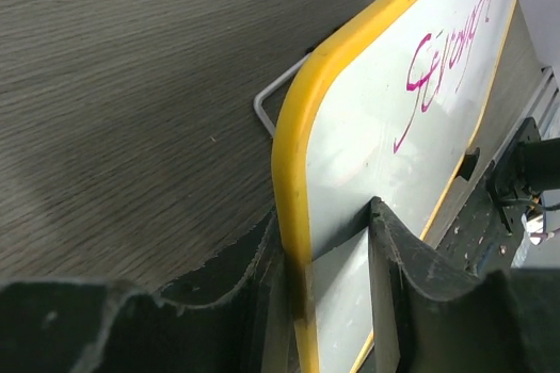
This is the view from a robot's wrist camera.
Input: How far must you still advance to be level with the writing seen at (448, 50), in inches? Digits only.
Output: 2.3
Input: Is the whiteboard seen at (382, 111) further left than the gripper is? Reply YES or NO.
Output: NO
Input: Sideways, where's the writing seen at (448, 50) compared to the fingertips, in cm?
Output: right: 4.8
